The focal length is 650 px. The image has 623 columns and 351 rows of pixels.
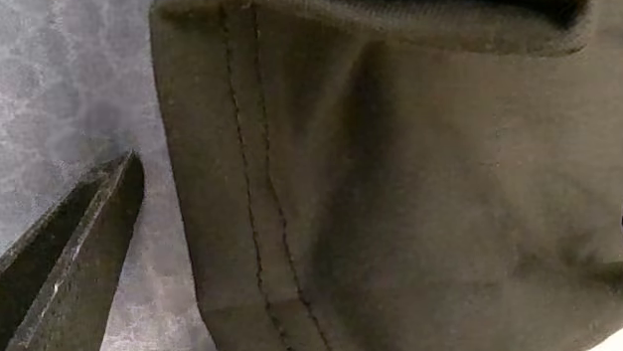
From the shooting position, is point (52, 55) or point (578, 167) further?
point (578, 167)

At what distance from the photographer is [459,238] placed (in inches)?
5.33

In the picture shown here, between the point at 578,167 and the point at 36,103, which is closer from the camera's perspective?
the point at 36,103

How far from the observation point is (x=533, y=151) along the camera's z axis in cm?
14.6

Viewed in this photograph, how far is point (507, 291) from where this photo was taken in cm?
14.0

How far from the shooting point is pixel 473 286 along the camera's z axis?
0.448ft

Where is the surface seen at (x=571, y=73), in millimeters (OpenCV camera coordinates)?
(60, -23, 147)

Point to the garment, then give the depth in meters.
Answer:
[452,89], 0.132 meters

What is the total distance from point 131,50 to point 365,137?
4.6 centimetres

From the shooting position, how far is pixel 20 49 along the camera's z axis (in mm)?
109

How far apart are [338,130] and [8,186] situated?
60mm

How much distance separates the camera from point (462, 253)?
13.6cm

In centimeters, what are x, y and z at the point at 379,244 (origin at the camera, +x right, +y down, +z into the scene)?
(1.4, 1.4, 12.9)

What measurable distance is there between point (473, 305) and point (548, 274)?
0.024 meters

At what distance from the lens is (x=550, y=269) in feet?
0.483

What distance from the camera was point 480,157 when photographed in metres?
0.137

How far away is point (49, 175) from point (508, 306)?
0.097 m
